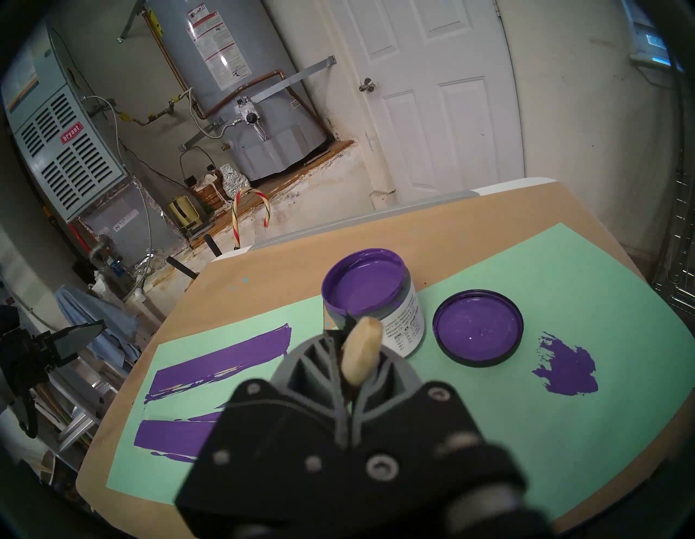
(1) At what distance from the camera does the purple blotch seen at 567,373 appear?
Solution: 16.0 centimetres
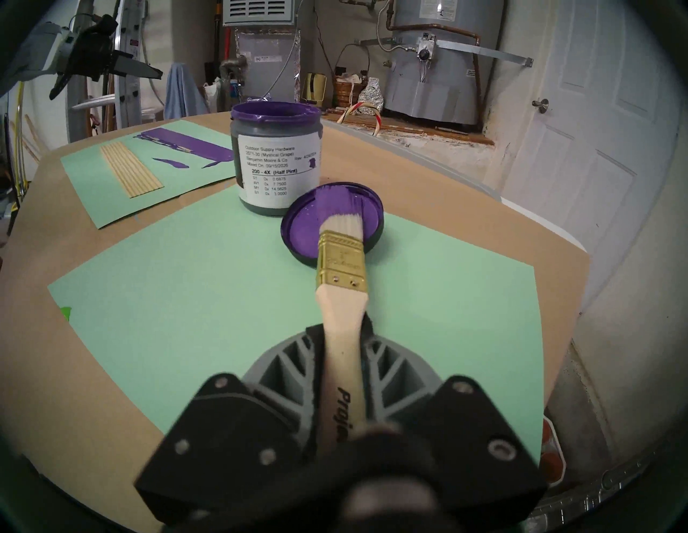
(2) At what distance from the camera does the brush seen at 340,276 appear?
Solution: 13.1 centimetres
